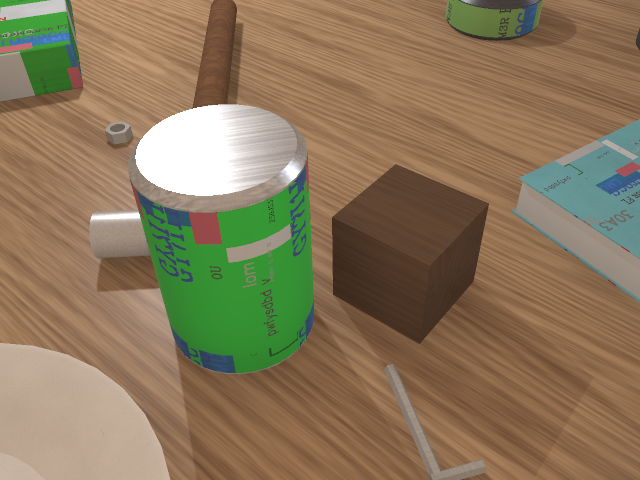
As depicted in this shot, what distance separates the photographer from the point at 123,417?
0.896 feet

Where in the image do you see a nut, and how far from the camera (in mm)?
(118, 132), 460 mm

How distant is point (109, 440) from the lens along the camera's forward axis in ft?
0.885

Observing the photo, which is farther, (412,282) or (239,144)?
(412,282)

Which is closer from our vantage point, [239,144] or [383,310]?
[239,144]

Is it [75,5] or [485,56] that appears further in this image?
[75,5]

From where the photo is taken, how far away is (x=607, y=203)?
0.361m

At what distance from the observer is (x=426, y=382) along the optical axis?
0.306 metres

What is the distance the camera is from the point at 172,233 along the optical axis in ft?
0.824

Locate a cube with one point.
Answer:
[407,250]

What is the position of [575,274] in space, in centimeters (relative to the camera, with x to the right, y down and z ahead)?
(14.2, 1.9, 35.7)

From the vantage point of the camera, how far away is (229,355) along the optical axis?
11.71 inches

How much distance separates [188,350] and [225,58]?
28.6cm

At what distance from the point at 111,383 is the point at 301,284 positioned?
9.5 centimetres

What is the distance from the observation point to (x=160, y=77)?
0.537 m

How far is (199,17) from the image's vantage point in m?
0.625

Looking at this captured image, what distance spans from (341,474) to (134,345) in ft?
0.413

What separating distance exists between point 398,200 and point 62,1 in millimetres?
408

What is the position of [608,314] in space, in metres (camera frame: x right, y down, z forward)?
(0.151, 0.039, 0.335)
